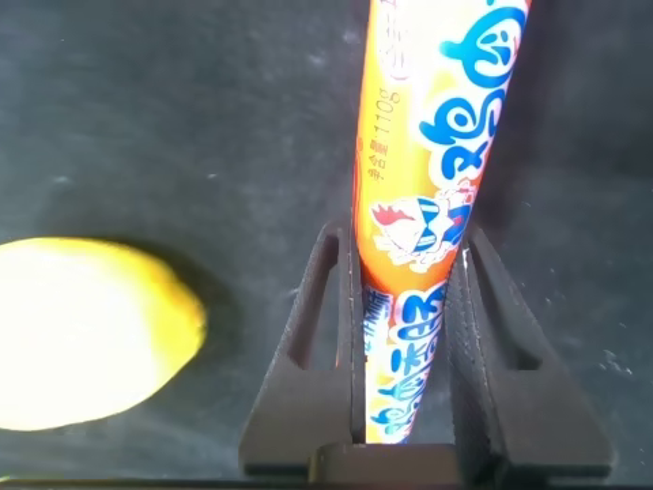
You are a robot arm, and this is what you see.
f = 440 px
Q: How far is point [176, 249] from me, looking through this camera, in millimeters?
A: 180 mm
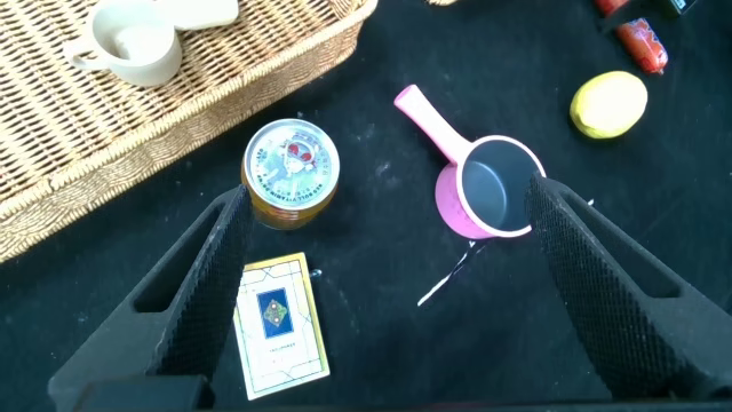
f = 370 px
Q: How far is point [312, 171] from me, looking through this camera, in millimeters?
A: 237 mm
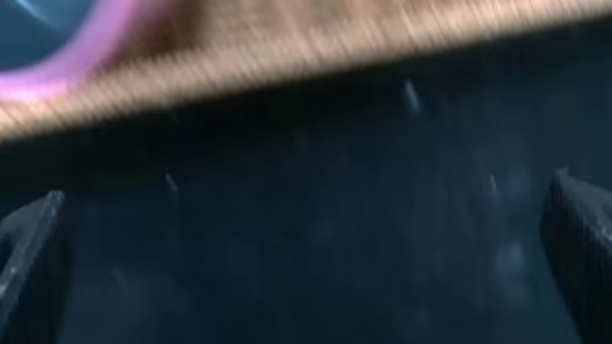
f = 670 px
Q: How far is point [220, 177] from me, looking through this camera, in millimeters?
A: 270 mm
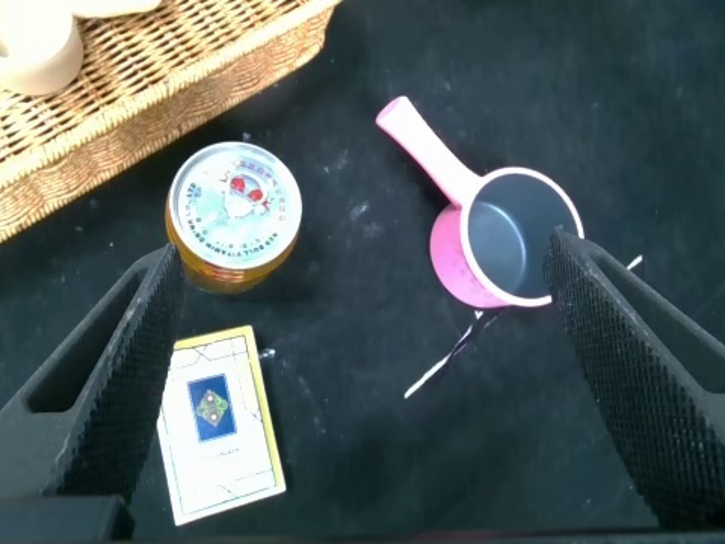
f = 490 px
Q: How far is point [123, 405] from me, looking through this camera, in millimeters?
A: 82 mm
